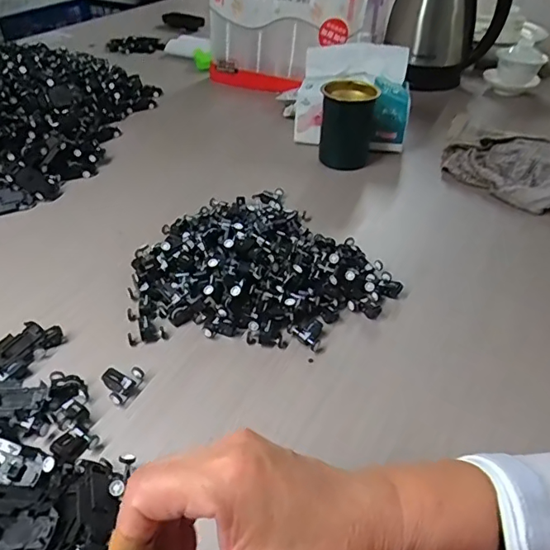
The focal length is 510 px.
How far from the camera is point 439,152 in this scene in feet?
2.376

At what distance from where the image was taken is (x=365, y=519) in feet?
0.748

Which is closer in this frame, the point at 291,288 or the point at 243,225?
the point at 291,288

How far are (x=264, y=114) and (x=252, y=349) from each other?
54.5 centimetres

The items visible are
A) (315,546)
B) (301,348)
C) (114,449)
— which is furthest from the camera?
(301,348)

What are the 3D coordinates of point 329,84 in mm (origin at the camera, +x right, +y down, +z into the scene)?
(71, -247, 657)

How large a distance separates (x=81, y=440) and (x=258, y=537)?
0.198 meters

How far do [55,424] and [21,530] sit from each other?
0.095 m

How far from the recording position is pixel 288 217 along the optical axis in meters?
0.523

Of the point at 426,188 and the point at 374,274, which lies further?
the point at 426,188

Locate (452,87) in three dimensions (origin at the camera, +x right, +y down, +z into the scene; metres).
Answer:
(0.329, -0.348, 0.941)

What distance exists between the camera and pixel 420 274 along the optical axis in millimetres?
732

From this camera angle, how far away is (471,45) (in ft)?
3.150

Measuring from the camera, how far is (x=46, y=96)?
2.430ft

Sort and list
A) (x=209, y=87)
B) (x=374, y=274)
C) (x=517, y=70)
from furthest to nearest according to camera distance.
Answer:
(x=209, y=87) > (x=517, y=70) > (x=374, y=274)

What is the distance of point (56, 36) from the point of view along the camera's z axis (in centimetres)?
120.1

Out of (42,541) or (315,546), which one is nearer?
(315,546)

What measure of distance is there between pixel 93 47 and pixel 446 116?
84.0 cm

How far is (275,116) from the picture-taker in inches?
33.59

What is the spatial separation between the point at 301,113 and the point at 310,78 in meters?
0.050

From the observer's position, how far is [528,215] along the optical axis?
2.001 feet

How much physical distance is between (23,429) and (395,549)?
27.3cm

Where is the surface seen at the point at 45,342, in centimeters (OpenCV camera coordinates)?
(-19.3, 5.7, 42.6)
